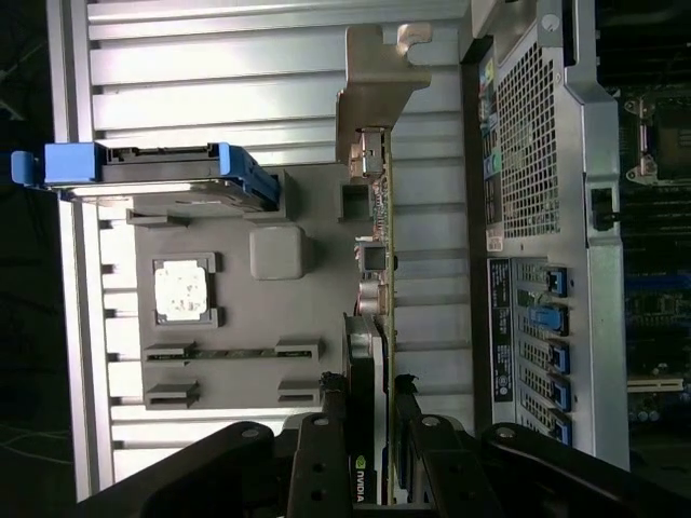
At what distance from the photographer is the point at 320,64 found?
0.367 metres

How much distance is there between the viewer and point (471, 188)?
13.71 inches

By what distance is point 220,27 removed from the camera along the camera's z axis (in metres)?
0.370

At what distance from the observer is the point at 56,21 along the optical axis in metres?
0.378

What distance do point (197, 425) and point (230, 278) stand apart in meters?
0.137

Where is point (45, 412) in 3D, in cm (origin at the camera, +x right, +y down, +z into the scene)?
(-90.9, 45.3, 127.9)

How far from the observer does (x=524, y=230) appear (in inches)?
10.73

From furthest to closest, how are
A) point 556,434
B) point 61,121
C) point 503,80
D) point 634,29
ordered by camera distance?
point 61,121, point 634,29, point 503,80, point 556,434

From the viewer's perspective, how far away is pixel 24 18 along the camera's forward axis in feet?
4.203

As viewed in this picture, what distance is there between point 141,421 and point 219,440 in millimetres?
341

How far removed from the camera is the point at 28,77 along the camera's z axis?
4.204 ft

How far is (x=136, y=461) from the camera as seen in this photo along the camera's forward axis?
1.258 ft

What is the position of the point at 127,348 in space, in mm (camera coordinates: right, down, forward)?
(-195, 76, 381)

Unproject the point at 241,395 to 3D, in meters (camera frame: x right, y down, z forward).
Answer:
(-0.090, 0.114, 0.370)

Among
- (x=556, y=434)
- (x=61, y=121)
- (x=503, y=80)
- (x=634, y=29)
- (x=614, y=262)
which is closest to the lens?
(x=614, y=262)

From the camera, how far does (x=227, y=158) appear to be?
0.206m

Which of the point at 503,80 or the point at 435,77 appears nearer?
the point at 503,80

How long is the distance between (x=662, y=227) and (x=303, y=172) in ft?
0.978

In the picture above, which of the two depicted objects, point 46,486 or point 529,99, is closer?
point 529,99

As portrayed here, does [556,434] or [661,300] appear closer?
[556,434]

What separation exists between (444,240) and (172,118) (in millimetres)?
262

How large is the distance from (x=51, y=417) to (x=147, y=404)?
1.230 metres

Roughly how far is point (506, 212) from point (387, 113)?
19.1cm
